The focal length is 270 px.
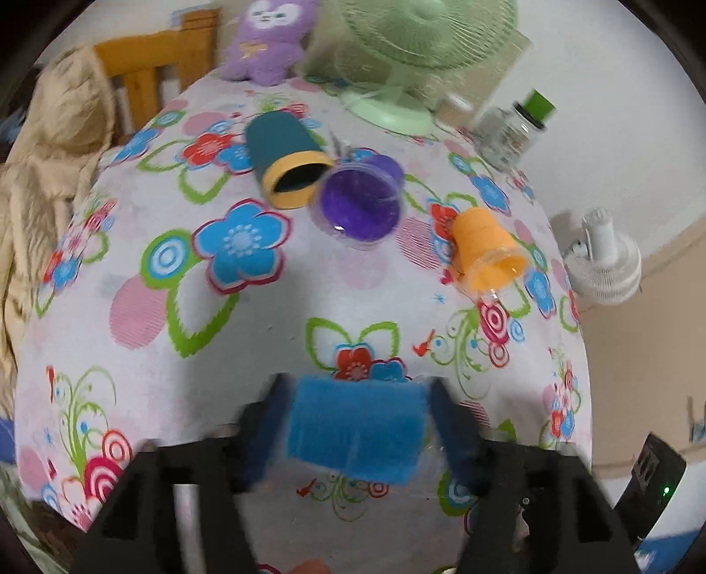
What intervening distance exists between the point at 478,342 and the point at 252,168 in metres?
0.292

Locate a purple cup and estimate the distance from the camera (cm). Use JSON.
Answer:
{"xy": [357, 205], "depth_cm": 25.8}

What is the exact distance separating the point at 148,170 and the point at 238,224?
0.148 metres

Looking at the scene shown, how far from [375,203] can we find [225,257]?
6.26 inches

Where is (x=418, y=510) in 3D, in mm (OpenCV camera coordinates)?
(50, 161, 169)

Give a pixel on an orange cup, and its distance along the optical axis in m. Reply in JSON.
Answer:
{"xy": [487, 247], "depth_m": 0.222}

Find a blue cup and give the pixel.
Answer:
(353, 431)

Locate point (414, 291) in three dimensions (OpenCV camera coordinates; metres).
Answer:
(0.054, -0.015, 0.244)

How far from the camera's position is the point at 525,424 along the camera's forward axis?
9.04 inches

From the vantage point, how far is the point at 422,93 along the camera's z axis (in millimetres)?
415

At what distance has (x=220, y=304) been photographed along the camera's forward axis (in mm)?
186

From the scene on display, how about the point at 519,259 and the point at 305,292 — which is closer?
the point at 305,292

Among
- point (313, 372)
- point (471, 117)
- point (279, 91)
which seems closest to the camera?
point (313, 372)

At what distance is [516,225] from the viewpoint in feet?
1.187

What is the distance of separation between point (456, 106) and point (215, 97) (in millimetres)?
413

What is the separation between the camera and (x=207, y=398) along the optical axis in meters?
0.159

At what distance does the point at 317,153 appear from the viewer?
19.9 cm

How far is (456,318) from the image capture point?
0.248 meters

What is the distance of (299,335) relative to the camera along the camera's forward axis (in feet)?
0.645

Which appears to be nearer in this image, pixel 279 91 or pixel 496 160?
pixel 279 91
